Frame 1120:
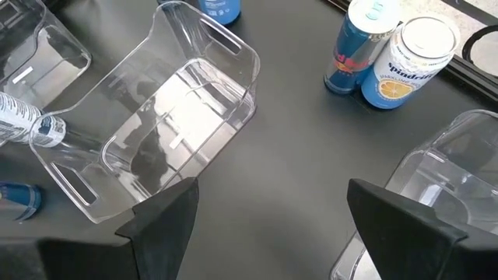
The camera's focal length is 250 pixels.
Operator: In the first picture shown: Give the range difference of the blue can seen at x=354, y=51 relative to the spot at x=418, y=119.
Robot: -3.1 inches.
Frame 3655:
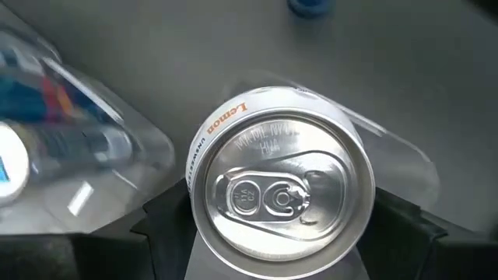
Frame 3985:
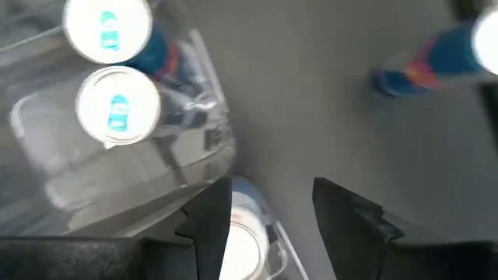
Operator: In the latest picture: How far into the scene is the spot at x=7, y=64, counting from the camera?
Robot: 11.5 inches or so.
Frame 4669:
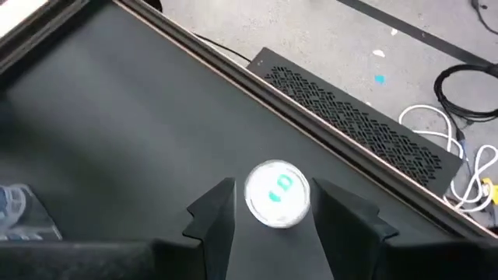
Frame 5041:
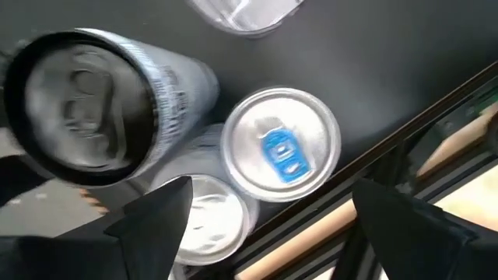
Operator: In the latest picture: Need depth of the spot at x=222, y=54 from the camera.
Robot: Maybe 9.2 inches.
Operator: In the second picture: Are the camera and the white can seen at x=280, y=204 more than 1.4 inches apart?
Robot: Yes.
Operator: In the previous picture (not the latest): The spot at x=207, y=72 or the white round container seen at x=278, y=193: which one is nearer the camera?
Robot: The white round container seen at x=278, y=193 is nearer.
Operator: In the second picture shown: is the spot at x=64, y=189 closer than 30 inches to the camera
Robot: Yes.
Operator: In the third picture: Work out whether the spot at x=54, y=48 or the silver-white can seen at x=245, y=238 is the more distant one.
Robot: I'd go with the spot at x=54, y=48.
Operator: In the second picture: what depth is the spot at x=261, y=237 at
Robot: Looks like 3.3 inches.
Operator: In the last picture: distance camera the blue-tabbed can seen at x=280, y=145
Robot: Somewhere near 4.6 inches.
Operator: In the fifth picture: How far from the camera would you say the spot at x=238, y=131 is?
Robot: Maybe 4.6 inches.
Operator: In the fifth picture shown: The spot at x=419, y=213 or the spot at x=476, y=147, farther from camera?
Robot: The spot at x=476, y=147 is farther.
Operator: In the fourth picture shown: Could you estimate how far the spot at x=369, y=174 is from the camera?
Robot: Roughly 13.0 inches from the viewpoint.
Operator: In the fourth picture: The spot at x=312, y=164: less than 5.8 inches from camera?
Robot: No.
